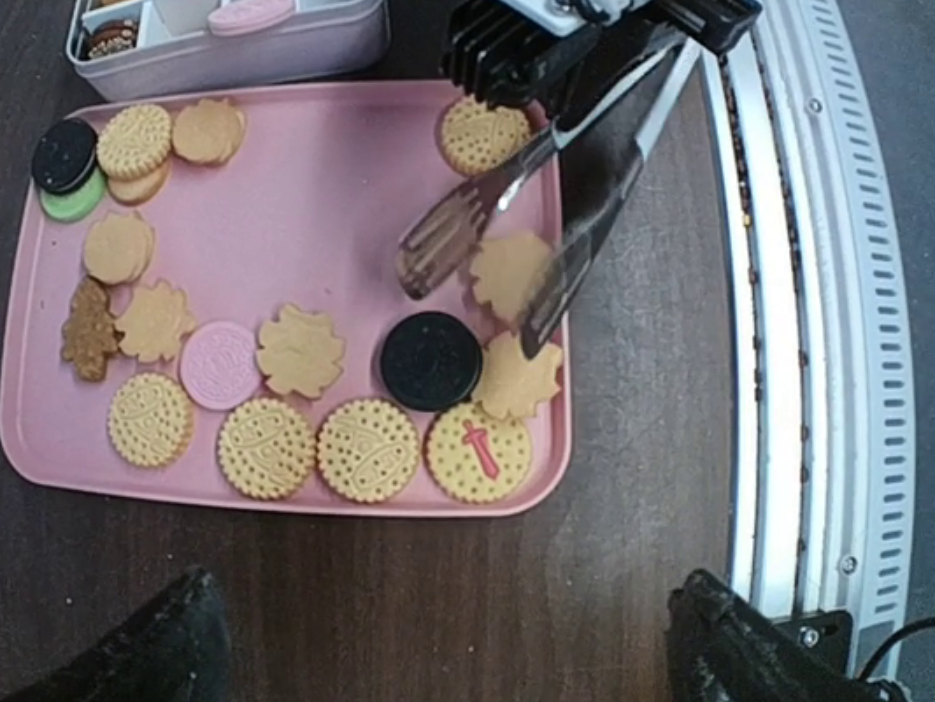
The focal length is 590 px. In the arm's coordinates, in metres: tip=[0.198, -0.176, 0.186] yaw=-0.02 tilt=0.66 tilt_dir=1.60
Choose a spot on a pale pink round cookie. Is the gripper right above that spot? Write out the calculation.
Pale pink round cookie: at (221, 378)
Spot straight below the gripper: (459, 507)
Offset right in the image ~ -0.114 m
Offset up in the image ~ 0.057 m
Image right, in the arm's axes = (cos(yaw), sin(yaw)) = (cos(-0.02), sin(-0.02)) = (1.000, -0.020)
Image up, in the arm's axes = (-sin(yaw), cos(yaw)) = (0.020, 1.000)
Move = offset right * image right + offset up * image up = -0.114 * (1.000, -0.020) + 0.057 * (0.020, 1.000) = (-0.113, 0.059) m
Goal = tip + move = (0.198, -0.176) + (-0.113, 0.059) = (0.085, -0.117) m
Length of the move = sqrt((-0.113)**2 + 0.059**2) = 0.127 m
Lined up (within 0.02 m)? 0.127 >= 0.02, so no
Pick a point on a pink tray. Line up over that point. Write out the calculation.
Pink tray: at (334, 171)
Spot straight below the gripper: (459, 507)
Offset right in the image ~ -0.065 m
Offset up in the image ~ 0.167 m
Image right, in the arm's axes = (cos(yaw), sin(yaw)) = (cos(-0.02), sin(-0.02)) = (1.000, -0.020)
Image up, in the arm's axes = (-sin(yaw), cos(yaw)) = (0.020, 1.000)
Move = offset right * image right + offset up * image up = -0.065 * (1.000, -0.020) + 0.167 * (0.020, 1.000) = (-0.062, 0.168) m
Goal = tip + move = (0.198, -0.176) + (-0.062, 0.168) = (0.136, -0.008) m
Length of the move = sqrt((-0.062)**2 + 0.168**2) = 0.179 m
Lined up already (within 0.02 m)? 0.179 >= 0.02, so no
